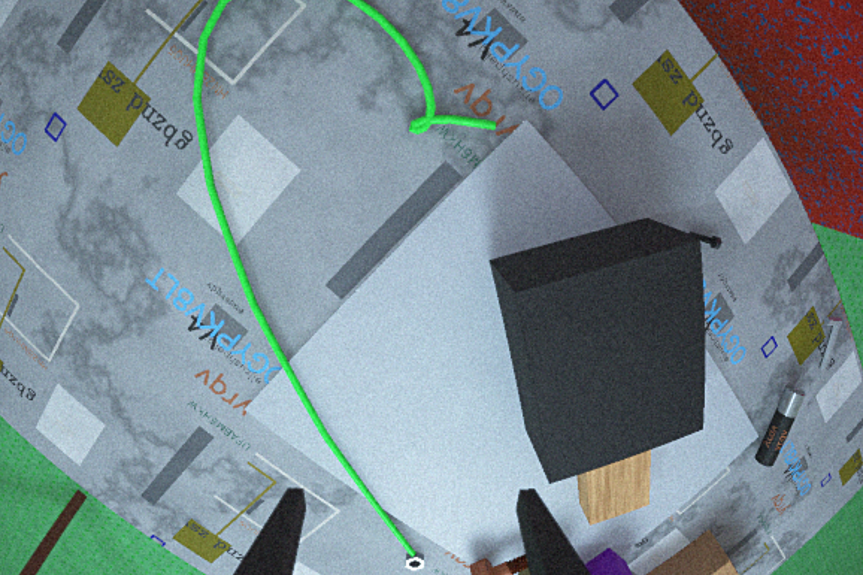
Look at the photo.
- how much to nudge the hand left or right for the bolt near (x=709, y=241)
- Something like 7.0 inches right.
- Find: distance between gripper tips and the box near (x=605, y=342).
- 5.0 inches, roughly.
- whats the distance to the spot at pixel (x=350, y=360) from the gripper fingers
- The spot at pixel (x=350, y=360) is 5.6 inches away.
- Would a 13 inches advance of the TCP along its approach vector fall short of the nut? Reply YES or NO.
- NO
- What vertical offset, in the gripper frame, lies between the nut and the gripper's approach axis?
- Go 7.6 inches down.
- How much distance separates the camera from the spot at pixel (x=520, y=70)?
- About 8.8 inches.
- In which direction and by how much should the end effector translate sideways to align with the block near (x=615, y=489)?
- My estimate is 5.3 inches right.
